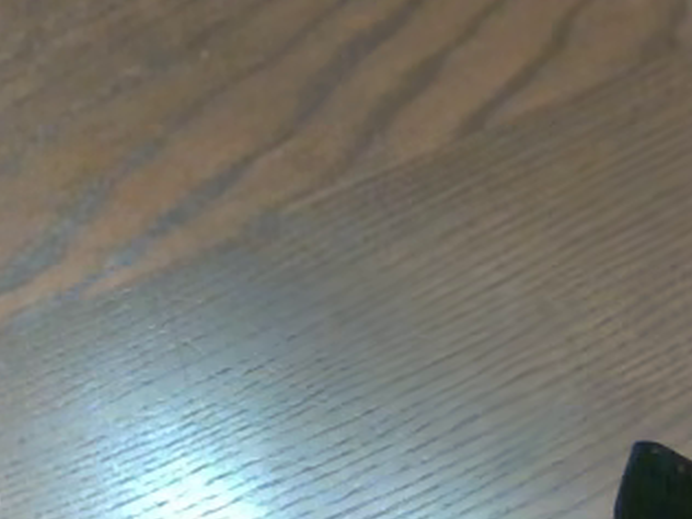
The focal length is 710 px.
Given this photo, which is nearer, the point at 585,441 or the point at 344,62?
the point at 344,62

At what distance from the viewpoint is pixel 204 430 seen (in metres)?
0.26

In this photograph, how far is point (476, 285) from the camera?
10.15 inches

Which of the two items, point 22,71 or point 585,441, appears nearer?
point 22,71

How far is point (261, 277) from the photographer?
250mm

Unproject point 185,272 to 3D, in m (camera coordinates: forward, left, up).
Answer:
(0.247, 0.057, -0.005)

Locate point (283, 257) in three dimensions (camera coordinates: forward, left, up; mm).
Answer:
(250, 23, 1)

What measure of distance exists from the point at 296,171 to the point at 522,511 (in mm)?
150

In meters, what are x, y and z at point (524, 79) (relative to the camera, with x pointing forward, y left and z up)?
(0.247, -0.060, 0.061)

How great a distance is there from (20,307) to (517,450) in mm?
187

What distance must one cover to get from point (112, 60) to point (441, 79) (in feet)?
0.37

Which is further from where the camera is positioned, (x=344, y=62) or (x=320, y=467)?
(x=320, y=467)

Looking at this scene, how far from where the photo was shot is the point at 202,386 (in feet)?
0.84

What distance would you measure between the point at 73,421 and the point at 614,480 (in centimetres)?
19.9

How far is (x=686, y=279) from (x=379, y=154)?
11.7 cm

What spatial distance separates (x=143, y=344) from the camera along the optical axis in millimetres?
250

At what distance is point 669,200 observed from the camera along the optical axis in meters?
0.26

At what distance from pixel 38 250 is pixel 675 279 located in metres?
0.23

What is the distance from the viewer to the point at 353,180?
247mm

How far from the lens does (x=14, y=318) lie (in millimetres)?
244

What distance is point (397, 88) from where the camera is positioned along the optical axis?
0.24 meters
